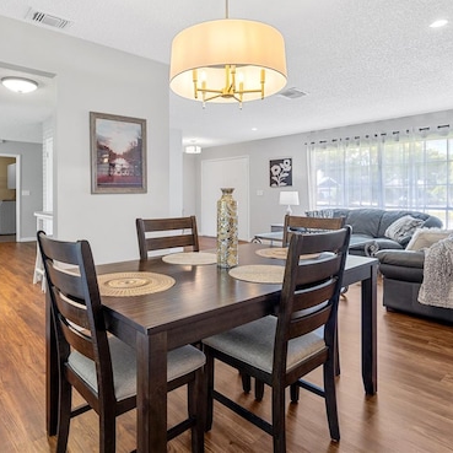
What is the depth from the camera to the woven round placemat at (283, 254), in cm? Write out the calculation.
Edge pixels: (255, 253), (320, 254)
Physical span across the view: about 39.2 cm
Apparent span = sqrt((320 - 255)^2 + (254 - 253)^2) = 65 px
Focal length: about 360 px
Depth = focal length * physical span / apparent span = 360 * 39.2 / 65 = 217.1 cm
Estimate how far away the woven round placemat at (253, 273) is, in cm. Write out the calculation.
Edge pixels: (228, 272), (284, 274)
Physical span across the view: about 25.8 cm
Apparent span = sqrt((284 - 228)^2 + (274 - 272)^2) = 56 px
Depth = focal length * physical span / apparent span = 360 * 25.8 / 56 = 165.9 cm
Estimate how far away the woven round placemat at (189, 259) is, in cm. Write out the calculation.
Edge pixels: (161, 258), (217, 258)
Physical span across the view: about 31.1 cm
Apparent span = 217 - 161 = 56 px
Depth = focal length * physical span / apparent span = 360 * 31.1 / 56 = 199.9 cm
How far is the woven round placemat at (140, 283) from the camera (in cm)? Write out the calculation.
Edge pixels: (98, 285), (175, 281)
Physical span across the view: about 32.3 cm
Apparent span = sqrt((175 - 98)^2 + (285 - 281)^2) = 77 px
Depth = focal length * physical span / apparent span = 360 * 32.3 / 77 = 151.0 cm
